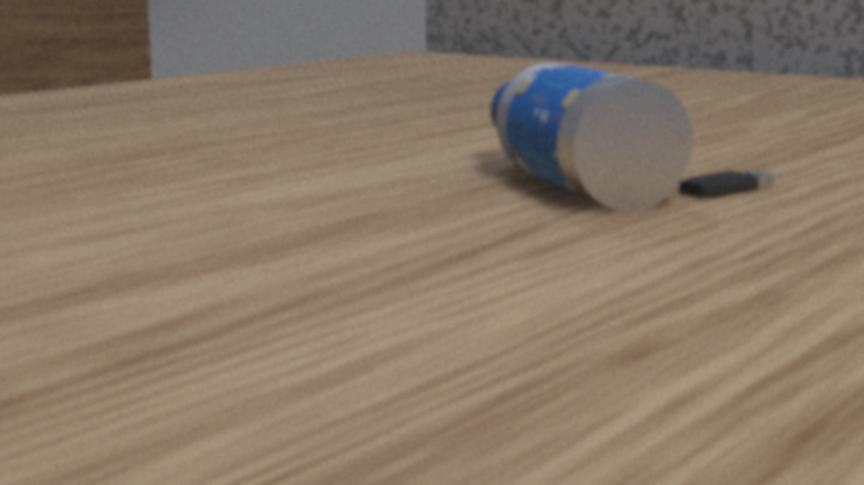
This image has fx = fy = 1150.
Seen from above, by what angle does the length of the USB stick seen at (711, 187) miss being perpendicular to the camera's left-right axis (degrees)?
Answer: 57
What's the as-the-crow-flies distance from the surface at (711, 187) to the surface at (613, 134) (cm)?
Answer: 6
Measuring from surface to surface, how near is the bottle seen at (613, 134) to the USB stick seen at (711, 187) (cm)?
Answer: 1
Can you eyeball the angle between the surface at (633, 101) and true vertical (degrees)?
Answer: 0
